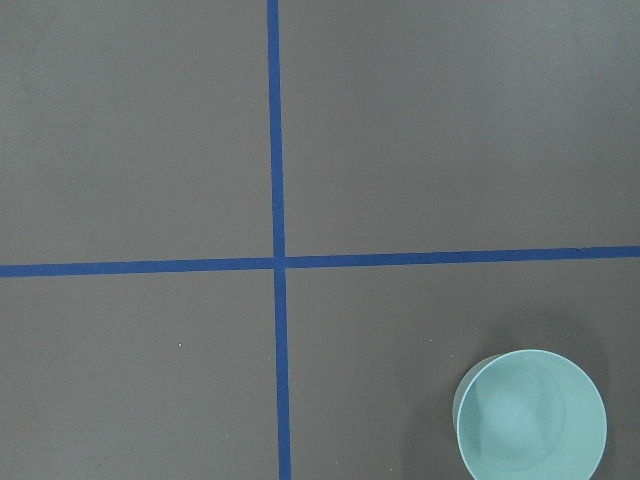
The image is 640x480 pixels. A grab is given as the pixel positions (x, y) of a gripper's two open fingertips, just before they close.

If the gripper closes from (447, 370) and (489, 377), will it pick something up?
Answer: Yes

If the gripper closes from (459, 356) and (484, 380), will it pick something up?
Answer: Yes

